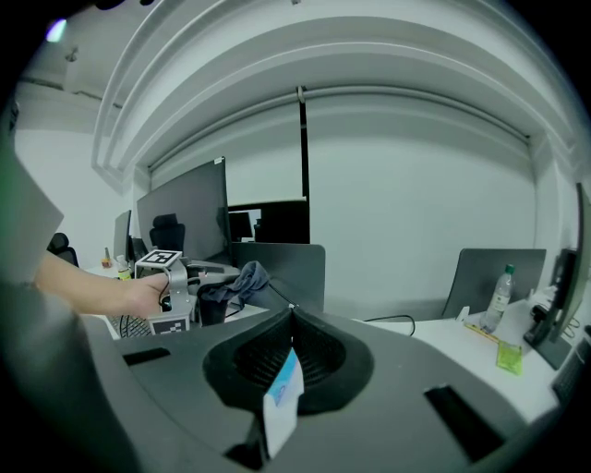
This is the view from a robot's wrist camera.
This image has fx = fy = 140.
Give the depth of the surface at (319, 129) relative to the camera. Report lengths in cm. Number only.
56.2

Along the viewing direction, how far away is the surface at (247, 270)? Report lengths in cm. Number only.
28.1

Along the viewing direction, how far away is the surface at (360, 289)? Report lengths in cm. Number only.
60.5

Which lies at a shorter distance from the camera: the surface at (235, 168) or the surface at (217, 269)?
surface at (217, 269)

